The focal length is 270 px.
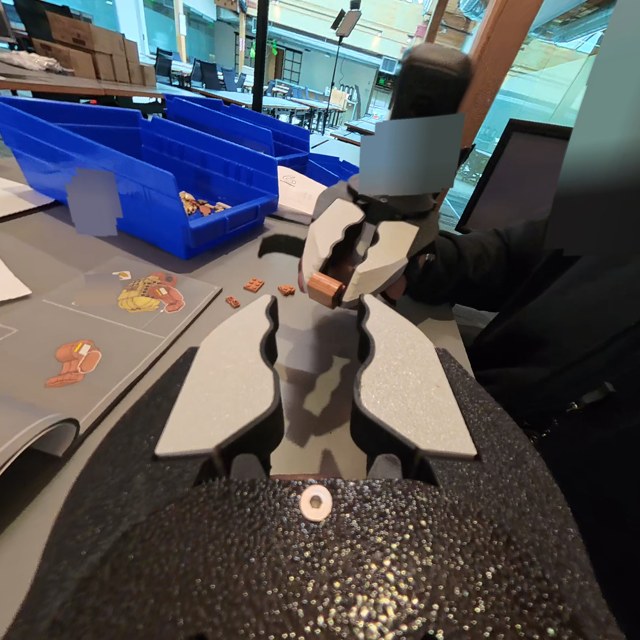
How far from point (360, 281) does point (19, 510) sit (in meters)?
0.217

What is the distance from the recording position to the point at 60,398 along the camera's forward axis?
0.179m

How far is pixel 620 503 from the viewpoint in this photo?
0.531ft

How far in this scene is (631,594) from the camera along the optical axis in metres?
0.141

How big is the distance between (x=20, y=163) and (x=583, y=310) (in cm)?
67.2

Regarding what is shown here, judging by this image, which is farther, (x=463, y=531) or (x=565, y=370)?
(x=565, y=370)

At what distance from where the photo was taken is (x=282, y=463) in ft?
0.605

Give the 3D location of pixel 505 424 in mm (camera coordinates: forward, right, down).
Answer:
(67, 46, 26)

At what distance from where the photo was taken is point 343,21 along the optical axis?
283.5 cm

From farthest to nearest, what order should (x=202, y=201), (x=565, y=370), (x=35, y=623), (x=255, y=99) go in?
(x=255, y=99) > (x=202, y=201) > (x=565, y=370) > (x=35, y=623)

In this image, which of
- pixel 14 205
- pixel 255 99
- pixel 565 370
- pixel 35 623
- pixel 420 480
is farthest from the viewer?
pixel 255 99

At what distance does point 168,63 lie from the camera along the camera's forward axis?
4.331 m

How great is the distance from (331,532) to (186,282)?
311 millimetres

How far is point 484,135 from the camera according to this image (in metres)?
3.792

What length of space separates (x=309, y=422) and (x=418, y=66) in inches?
9.87

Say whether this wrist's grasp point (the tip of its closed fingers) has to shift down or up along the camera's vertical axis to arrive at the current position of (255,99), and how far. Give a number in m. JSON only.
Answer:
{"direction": "up", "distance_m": 1.047}

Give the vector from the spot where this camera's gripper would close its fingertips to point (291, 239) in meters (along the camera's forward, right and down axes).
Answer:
(0.316, -0.049, -0.127)

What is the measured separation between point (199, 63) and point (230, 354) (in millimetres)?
5485

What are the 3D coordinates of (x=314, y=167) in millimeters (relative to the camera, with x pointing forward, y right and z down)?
(797, -16, -453)

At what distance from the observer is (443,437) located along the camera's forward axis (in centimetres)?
6.4

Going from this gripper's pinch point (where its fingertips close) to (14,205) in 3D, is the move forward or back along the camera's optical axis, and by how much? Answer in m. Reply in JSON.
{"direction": "forward", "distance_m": 0.195}

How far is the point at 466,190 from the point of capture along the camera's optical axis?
411.5cm

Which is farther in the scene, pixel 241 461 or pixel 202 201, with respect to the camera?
pixel 202 201

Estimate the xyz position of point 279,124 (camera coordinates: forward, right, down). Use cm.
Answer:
(72.5, -11.0, -52.8)

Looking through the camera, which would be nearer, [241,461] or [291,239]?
[241,461]

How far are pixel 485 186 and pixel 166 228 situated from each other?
90.3 centimetres

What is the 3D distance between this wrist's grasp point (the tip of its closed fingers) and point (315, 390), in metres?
0.118
